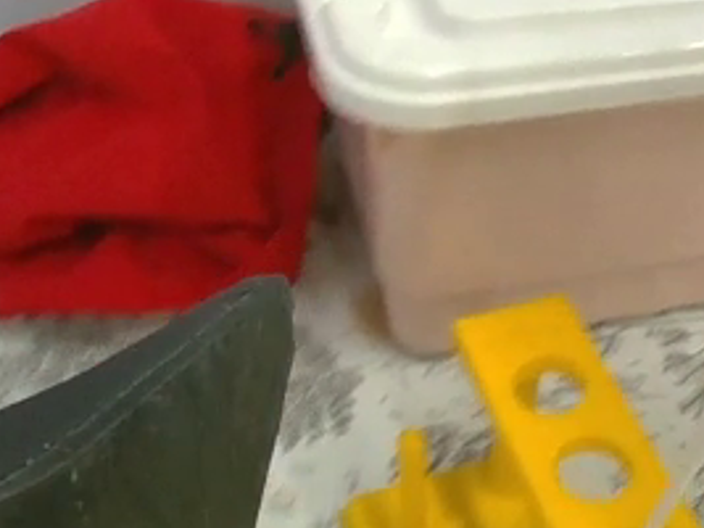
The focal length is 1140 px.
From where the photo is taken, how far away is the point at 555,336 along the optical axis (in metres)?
0.353

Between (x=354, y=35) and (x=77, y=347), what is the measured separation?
0.631ft

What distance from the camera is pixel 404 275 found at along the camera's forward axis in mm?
429

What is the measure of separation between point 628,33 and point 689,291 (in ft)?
0.479

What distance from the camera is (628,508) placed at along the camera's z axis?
0.305m

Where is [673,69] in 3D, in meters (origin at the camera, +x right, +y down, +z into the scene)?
(0.105, -0.063, 0.358)

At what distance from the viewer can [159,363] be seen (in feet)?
0.386

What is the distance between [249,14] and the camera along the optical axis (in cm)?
55.3

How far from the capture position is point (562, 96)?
354 millimetres

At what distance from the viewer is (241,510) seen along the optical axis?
136 millimetres

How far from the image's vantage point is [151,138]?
49.4cm

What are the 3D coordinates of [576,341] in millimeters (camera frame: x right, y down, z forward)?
(70, 24, 350)

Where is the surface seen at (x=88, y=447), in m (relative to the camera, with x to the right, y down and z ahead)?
(-0.020, 0.014, 0.098)

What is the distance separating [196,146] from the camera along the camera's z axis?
0.494 m
